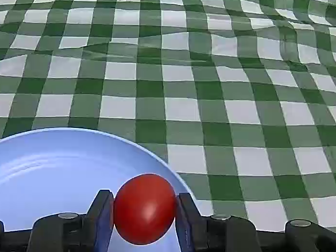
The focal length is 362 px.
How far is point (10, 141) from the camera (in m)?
0.283
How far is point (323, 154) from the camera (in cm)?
31.1
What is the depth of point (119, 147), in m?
0.280
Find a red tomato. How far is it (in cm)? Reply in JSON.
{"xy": [144, 208], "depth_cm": 12.7}
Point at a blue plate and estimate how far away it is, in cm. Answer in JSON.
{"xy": [32, 172], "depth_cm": 27.9}
